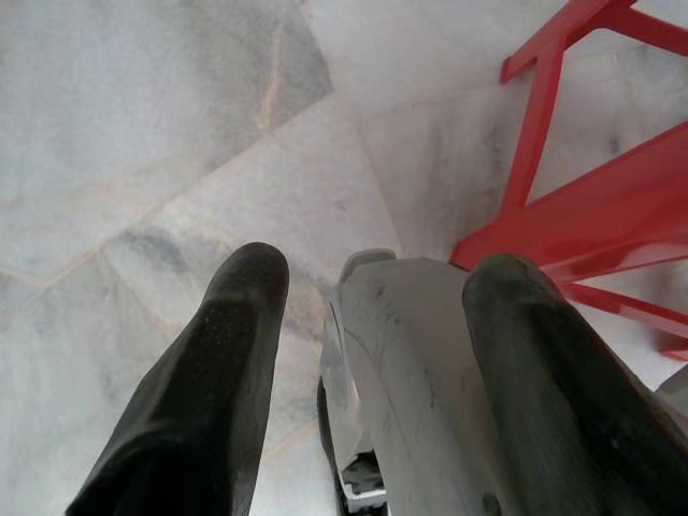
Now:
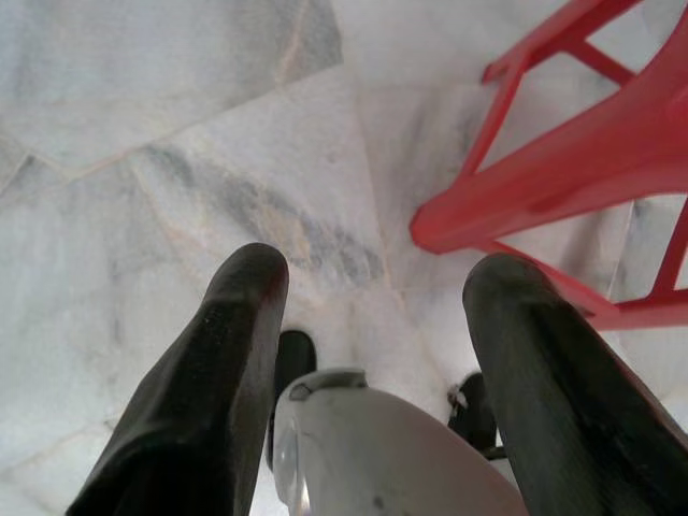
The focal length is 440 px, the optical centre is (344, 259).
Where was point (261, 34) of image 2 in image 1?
[235, 78]
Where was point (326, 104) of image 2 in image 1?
[323, 144]
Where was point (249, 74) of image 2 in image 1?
[229, 126]
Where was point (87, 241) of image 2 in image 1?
[73, 358]
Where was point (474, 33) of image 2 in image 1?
[482, 26]
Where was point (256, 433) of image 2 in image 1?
on the gripper
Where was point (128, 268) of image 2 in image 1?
[125, 381]
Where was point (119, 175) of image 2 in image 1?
[98, 273]
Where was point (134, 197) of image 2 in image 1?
[120, 295]
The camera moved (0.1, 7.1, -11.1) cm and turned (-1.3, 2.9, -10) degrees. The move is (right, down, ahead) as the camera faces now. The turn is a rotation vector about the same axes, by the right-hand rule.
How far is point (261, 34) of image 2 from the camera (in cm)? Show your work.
In image 1: (235, 78)
Lens distortion: small
With the camera's turn undone = (235, 78) rotated by (1.3, -2.9, 10) degrees = (245, 45)
Parallax in x = 245 - 261 = -16 px
Pixels from centre = 245 - 344 = -99 px
Depth = (focal length * move right - pixels from centre * move ahead) / parallax = (440 * 0.1 - (-99) * (-11.1)) / (-16) = (44 - 1098.9) / (-16) = -1054.9 / (-16) = 65.9 cm
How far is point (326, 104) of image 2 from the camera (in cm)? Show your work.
In image 1: (323, 144)
Lens distortion: small
With the camera's turn undone = (323, 144) rotated by (1.3, -2.9, 10) degrees = (322, 129)
Parallax in y = 129 - 104 = 25 px
Pixels from centre = 129 - 259 = -130 px
Depth = (focal length * move down - pixels from centre * move ahead) / parallax = (440 * 7.1 - (-130) * (-11.1)) / 25 = (3124 - 1443) / 25 = 1681 / 25 = 67.2 cm
